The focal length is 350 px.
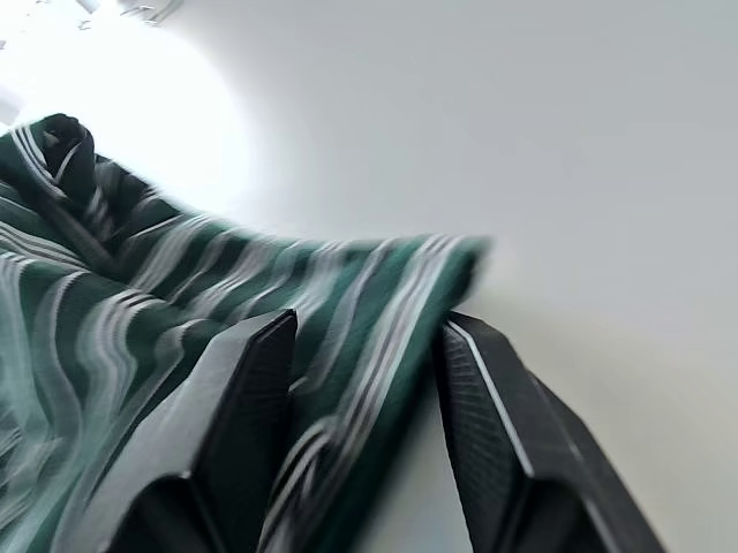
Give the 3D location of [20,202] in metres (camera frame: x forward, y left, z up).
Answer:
(0.169, 0.171, 0.046)

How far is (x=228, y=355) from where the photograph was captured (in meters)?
0.068

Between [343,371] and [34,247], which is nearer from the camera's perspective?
[343,371]

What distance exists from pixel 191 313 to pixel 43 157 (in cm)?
13.7

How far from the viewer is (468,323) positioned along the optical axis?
78 millimetres

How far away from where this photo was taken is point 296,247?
5.05 inches

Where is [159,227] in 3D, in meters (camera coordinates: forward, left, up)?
(0.162, 0.096, 0.032)

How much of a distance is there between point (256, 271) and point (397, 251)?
0.185 feet

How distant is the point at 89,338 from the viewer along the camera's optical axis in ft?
0.363

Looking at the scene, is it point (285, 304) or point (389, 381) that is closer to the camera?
point (389, 381)

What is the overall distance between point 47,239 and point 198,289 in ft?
0.276

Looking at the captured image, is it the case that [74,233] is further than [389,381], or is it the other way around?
[74,233]

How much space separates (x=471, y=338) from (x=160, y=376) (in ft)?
0.294

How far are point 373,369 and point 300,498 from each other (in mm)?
32

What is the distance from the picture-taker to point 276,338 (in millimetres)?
77

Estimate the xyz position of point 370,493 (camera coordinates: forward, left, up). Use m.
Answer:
(0.078, -0.001, -0.044)

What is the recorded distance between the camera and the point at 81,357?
0.109 m

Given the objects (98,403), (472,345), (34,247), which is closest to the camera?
(472,345)

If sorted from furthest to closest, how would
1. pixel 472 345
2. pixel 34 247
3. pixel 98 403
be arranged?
1. pixel 34 247
2. pixel 98 403
3. pixel 472 345

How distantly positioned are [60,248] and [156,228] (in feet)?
0.130

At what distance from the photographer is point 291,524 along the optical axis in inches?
2.98

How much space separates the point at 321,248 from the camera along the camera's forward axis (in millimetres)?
122

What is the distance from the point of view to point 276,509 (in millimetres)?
76
